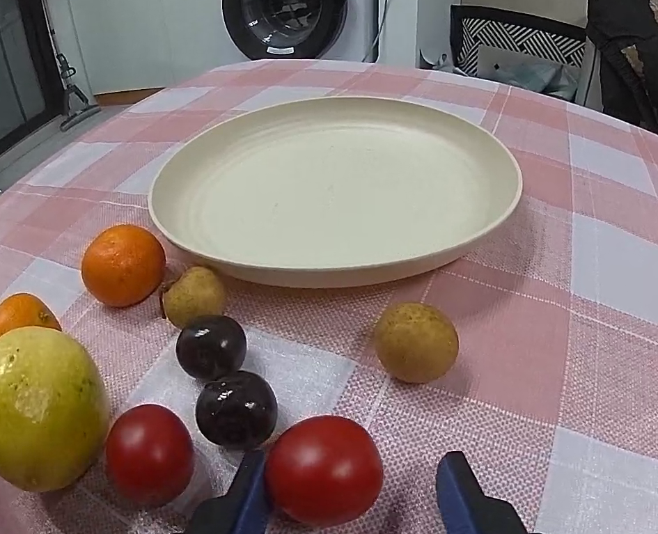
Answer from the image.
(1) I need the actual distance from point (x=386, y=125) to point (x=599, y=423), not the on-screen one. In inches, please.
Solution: 9.2
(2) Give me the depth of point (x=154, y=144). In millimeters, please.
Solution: 340
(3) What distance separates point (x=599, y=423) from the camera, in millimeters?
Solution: 124
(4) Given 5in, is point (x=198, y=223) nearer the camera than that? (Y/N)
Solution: N.
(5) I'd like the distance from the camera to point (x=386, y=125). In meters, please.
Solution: 0.291
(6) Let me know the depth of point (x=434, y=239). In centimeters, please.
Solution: 20.0
